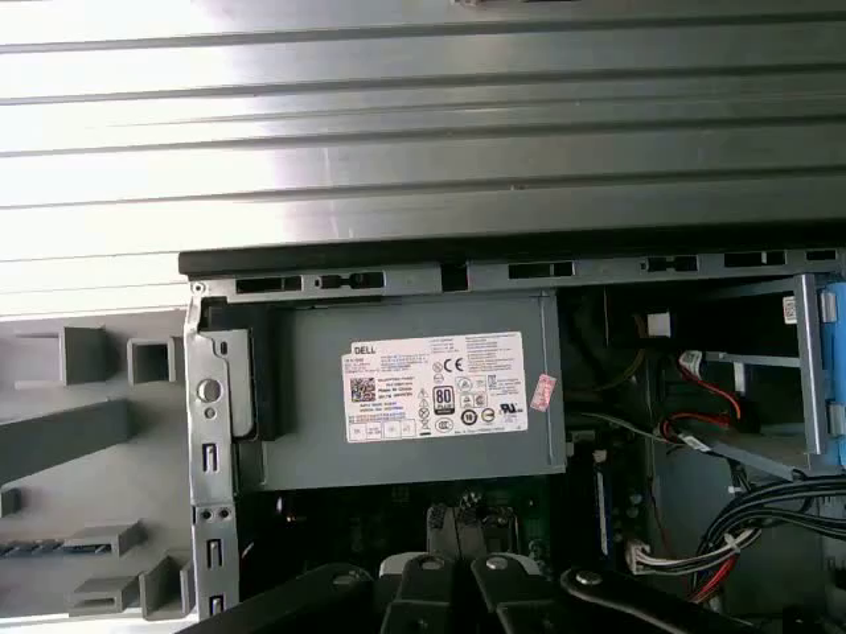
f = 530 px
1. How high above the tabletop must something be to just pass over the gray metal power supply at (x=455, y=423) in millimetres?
~154 millimetres
